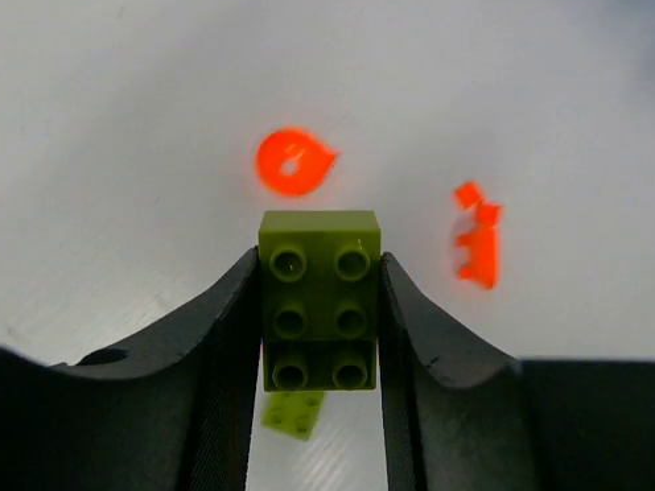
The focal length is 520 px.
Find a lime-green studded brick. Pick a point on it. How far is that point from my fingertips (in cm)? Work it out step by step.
Where the fingertips would meet: pixel (322, 261), depth ≈ 14.9 cm
Lime-green studded brick: pixel (320, 256), depth ≈ 13.4 cm
Ahead = object depth - fingertip depth = 13.4 - 14.9 = -1.5 cm
Right of the fingertips ≈ 0.0 cm
Down from the fingertips ≈ -0.3 cm
Distance = √(ahead² + right² + down²) = √((-1.5)² + 0.0² + (-0.3)²) = 1.5 cm
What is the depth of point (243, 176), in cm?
36.1
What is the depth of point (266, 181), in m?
0.348
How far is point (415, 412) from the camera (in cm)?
6.8
